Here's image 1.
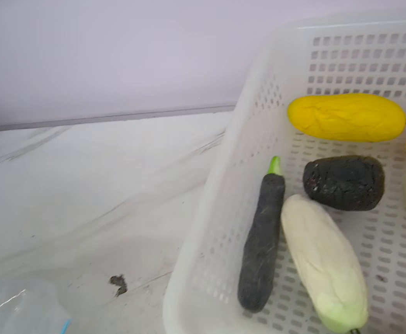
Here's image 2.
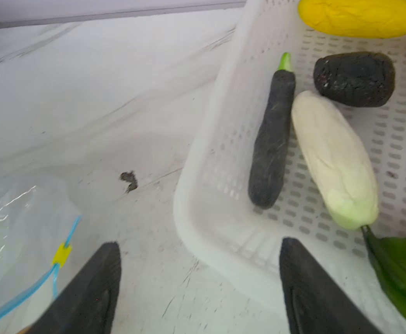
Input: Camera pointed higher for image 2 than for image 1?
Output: No
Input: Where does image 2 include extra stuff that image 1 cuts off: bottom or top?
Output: Bottom
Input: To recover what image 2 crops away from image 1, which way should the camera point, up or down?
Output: Up
